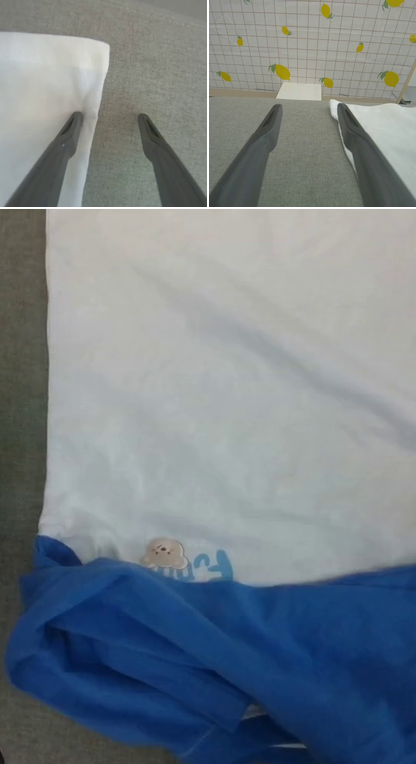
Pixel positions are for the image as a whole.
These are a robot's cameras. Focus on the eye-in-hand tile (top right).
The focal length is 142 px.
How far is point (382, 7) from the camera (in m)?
0.590
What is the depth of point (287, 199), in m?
0.137
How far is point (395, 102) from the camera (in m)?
0.838
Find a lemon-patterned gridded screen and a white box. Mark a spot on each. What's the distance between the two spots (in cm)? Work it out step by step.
Lemon-patterned gridded screen: pixel (293, 43), depth ≈ 70.1 cm
White box: pixel (299, 91), depth ≈ 74.8 cm
Difference in the image plane ≈ 23.7 cm
Depth difference = 74.8 − 70.1 = 4.7 cm
Total distance = √(difference in the image plane² + depth difference²) = √(23.7² + 4.7²) = 24.2 cm
